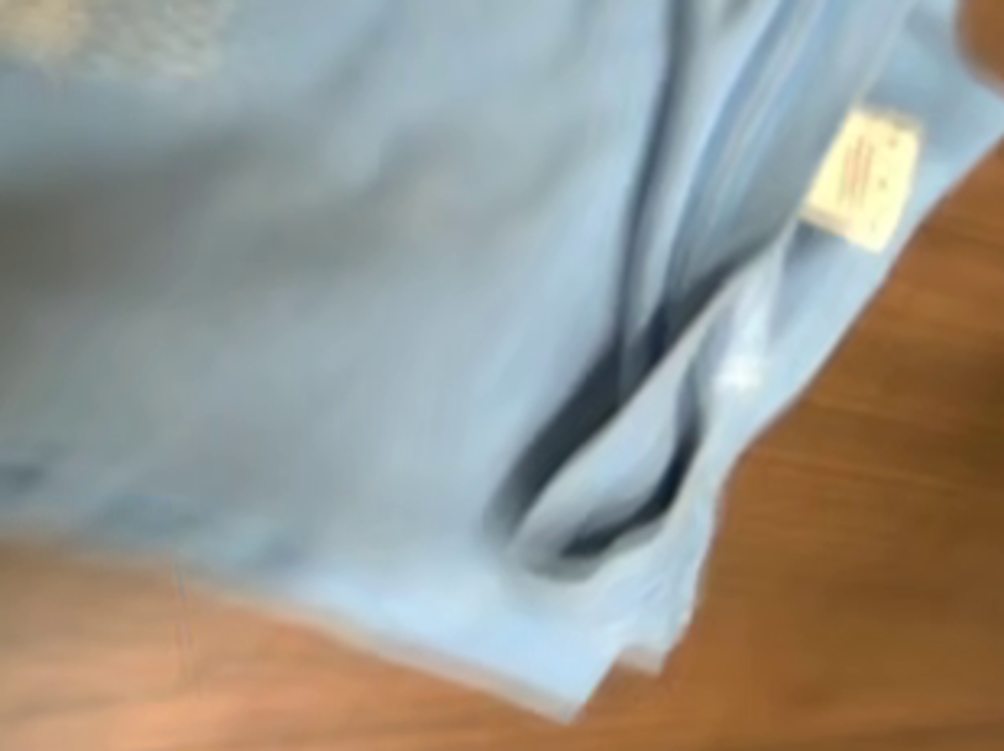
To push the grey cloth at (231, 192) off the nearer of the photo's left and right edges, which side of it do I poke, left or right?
right
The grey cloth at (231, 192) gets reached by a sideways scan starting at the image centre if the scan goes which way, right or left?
left
